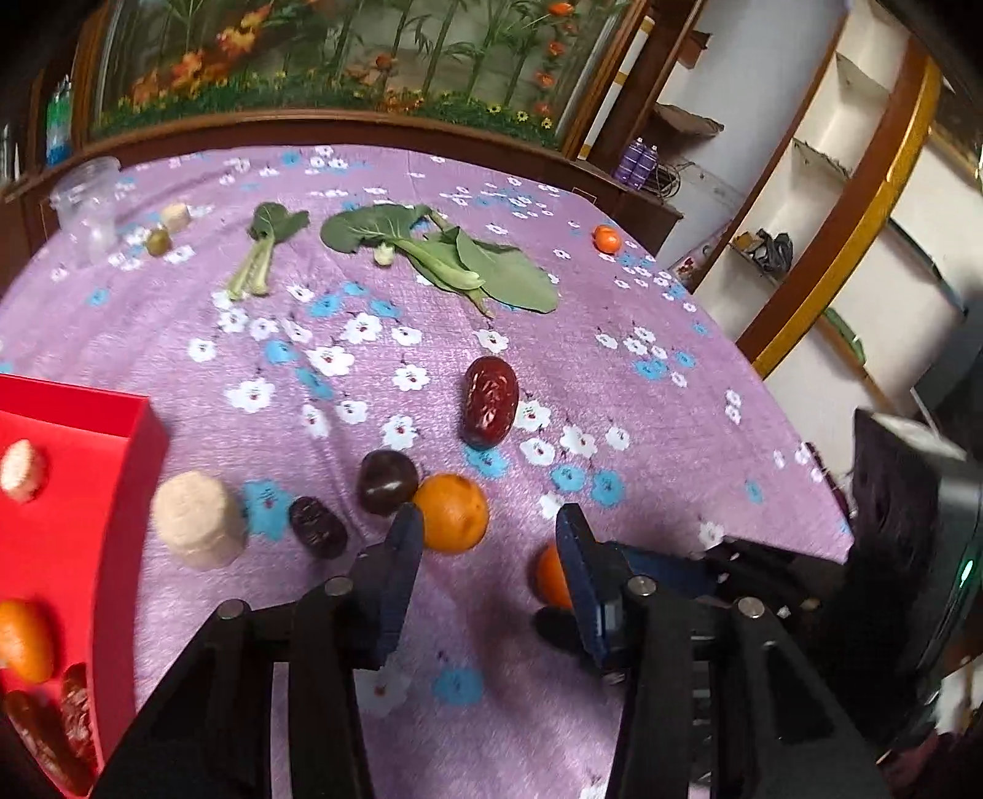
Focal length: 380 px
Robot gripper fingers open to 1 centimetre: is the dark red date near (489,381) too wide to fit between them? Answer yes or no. yes
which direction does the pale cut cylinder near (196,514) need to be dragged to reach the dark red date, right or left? right
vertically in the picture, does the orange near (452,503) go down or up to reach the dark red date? up
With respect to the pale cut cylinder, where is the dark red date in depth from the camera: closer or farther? farther
